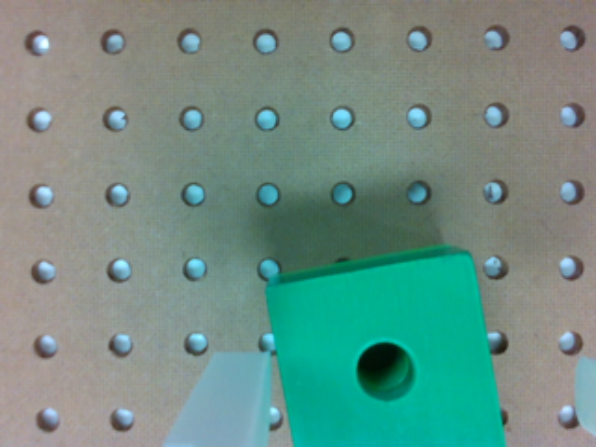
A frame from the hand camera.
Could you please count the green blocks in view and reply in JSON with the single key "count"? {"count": 1}
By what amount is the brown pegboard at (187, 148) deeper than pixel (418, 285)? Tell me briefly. Relative to the camera, the brown pegboard at (187, 148) is deeper than pixel (418, 285) by 2.9 cm.
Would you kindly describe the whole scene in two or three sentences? A green block with a round hole in its face is seen close up in front of a brown board covered in rows of evenly spaced holes. Pale, whitish gripper fingers show near the lower part of the view, on either side of the block. The block casts a soft shadow on the board.
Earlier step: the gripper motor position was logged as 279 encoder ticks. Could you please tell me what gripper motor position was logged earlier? 279 encoder ticks
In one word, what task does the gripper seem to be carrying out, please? Grasping
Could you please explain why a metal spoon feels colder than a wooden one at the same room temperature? Metal conducts heat away from your hand faster than wood does.
